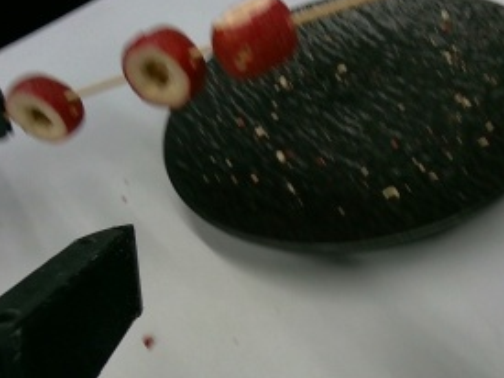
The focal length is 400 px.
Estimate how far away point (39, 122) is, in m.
0.17
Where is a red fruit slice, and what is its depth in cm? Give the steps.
Pixel: (253, 32)
Edges: (237, 6), (271, 67)
Size in pixels = √((271 − 237)² + (67 − 6)²) = 70 px
Physical size ≈ 2.3 cm
Depth = focal length × physical size / size in pixels = 400 × 2.3 / 70 = 13.1 cm
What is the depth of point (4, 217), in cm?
25.5
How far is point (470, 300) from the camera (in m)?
0.15
